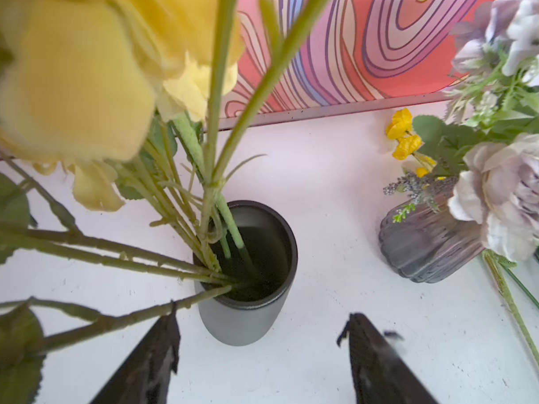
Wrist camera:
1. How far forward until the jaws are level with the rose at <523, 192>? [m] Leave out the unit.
0.07
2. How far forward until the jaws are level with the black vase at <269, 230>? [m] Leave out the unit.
0.12
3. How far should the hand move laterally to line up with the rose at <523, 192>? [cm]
right 14
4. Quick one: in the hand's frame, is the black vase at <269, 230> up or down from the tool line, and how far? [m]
down 0.05
